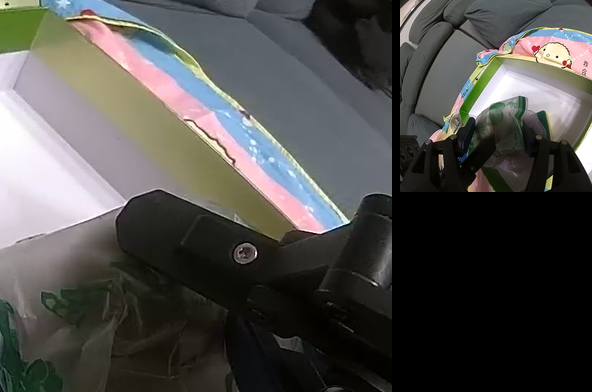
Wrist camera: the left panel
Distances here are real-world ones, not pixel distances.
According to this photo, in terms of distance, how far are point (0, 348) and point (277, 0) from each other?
114.4 centimetres

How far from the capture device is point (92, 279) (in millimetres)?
109

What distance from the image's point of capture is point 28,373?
0.101m

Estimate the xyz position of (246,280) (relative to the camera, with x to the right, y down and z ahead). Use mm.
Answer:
(10, 17, 90)

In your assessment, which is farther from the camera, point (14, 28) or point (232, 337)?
point (14, 28)

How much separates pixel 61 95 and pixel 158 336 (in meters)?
0.212

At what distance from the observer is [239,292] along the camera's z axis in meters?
0.091

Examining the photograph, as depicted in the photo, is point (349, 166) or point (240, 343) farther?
point (349, 166)

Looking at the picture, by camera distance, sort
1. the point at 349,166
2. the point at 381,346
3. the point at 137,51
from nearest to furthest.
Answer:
the point at 381,346
the point at 137,51
the point at 349,166

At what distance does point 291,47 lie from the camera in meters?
0.976

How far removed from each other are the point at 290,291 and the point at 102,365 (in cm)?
5.1

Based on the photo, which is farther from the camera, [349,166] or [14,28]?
[349,166]

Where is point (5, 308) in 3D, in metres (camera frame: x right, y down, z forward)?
(-0.046, 0.028, 0.101)

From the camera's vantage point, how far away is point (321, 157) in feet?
1.916

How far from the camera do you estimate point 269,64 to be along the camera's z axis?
742 mm

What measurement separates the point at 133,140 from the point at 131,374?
0.584 feet

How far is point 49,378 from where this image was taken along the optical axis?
102mm

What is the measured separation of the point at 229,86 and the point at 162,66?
5.36 inches

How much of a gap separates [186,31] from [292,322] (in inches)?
24.00

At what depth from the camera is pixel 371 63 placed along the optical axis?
1178mm

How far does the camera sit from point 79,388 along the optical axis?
0.337ft

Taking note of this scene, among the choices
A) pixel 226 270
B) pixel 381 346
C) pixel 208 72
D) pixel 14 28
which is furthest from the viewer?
pixel 208 72

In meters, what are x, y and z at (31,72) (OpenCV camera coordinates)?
(-0.109, -0.085, 0.283)
